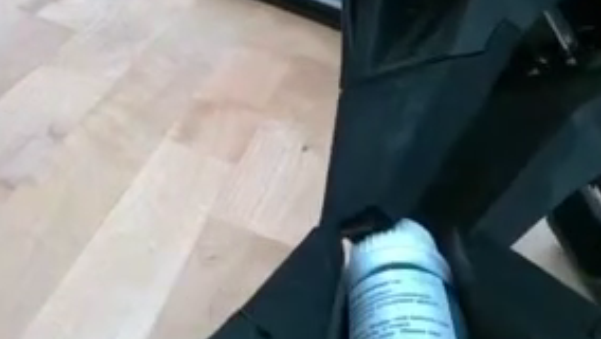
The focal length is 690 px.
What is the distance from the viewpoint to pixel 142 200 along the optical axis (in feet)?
1.212

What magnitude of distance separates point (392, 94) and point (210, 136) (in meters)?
0.315

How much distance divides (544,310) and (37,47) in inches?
16.97

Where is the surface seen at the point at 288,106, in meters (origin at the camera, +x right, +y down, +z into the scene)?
(-0.008, -0.044, 0.481)

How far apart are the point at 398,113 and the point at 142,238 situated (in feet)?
0.832

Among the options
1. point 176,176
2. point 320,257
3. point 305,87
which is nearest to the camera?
point 320,257

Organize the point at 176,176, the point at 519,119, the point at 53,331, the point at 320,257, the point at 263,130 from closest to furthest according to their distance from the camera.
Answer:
the point at 320,257 < the point at 519,119 < the point at 53,331 < the point at 176,176 < the point at 263,130

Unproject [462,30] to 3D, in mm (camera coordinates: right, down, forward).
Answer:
(29, -24, 118)

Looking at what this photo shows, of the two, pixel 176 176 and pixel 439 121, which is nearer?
pixel 439 121

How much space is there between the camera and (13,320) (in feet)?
0.959

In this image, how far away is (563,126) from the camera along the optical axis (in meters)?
0.132

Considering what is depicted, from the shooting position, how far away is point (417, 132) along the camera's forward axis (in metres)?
0.114

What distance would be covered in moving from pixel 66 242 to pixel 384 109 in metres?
0.250

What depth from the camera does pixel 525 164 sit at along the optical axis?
126 mm

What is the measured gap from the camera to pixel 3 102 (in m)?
0.395

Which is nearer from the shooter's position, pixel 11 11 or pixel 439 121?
pixel 439 121

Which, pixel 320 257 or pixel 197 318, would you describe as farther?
pixel 197 318

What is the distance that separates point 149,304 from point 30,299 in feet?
0.165

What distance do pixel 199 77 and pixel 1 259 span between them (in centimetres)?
20.4

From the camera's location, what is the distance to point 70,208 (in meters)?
0.349

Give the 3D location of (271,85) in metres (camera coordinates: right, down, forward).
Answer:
(-0.020, -0.061, 0.495)

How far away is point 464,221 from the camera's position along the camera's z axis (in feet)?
0.391

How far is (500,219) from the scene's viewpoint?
4.79 inches
